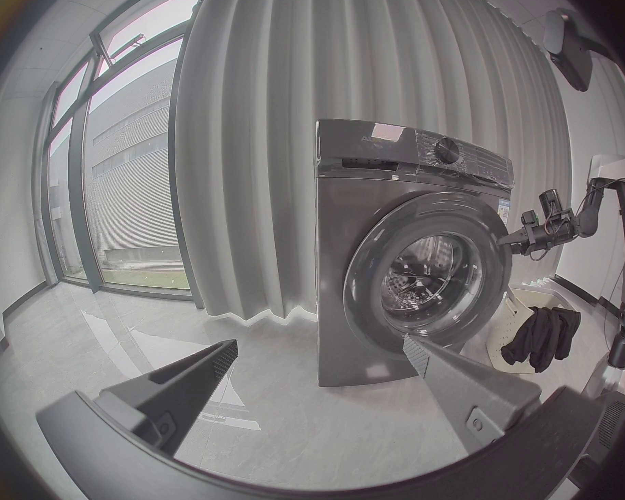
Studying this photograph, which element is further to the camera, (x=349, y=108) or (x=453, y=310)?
(x=349, y=108)

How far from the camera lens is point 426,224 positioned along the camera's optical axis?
1.136 feet

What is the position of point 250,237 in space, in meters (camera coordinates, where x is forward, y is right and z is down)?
(0.850, -0.305, -0.062)

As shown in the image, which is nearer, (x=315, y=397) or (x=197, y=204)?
(x=315, y=397)

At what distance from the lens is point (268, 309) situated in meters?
1.026

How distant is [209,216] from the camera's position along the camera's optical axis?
2.651 ft

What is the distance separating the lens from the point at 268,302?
0.979 metres

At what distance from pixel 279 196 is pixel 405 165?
0.569 metres

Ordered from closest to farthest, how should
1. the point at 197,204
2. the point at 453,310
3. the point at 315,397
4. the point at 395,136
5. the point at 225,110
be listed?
the point at 395,136 < the point at 453,310 < the point at 315,397 < the point at 225,110 < the point at 197,204

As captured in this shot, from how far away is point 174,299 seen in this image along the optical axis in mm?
1139

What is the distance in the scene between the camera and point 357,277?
37.8 cm

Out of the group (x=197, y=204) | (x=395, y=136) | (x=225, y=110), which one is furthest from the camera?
(x=197, y=204)

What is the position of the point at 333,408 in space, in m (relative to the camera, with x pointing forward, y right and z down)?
(0.494, 0.073, 0.564)

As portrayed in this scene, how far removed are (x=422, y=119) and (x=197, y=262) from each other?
139.2 cm

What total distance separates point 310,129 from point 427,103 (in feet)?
2.059

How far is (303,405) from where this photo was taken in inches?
20.20

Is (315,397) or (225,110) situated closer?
(315,397)

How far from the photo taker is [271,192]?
746 mm

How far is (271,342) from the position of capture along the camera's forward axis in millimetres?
821

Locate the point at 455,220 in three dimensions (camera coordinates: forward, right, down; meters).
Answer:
(0.339, 0.331, -0.071)

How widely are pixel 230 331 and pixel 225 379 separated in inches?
12.59

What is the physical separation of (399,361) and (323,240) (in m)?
0.522

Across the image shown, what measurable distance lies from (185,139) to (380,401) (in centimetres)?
138.9
